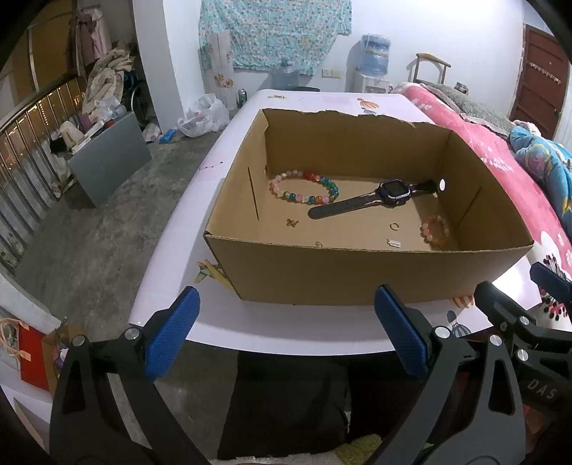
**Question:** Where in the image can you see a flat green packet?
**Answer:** I'd need a view that shows the flat green packet, and this one doesn't.

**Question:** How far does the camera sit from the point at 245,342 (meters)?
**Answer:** roughly 0.192m

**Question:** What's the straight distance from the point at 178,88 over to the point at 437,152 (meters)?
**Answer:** roughly 1.749m

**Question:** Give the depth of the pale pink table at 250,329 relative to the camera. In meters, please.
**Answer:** roughly 0.201m

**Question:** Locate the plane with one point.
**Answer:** I can't spot any plane.

